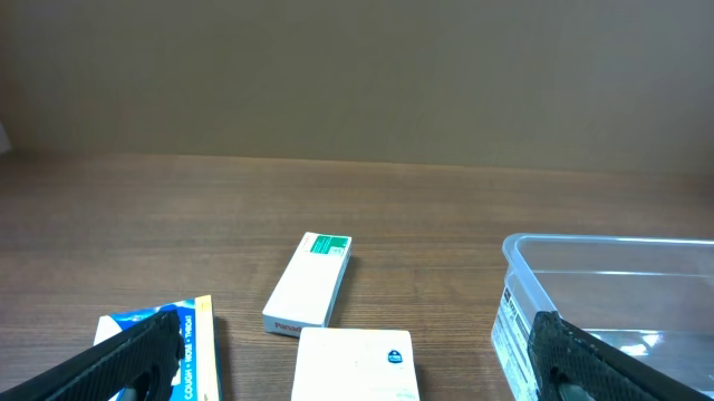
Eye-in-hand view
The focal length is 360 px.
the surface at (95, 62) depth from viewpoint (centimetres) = 53.5
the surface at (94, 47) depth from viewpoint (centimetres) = 52.3
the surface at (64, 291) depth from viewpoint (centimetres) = 32.9
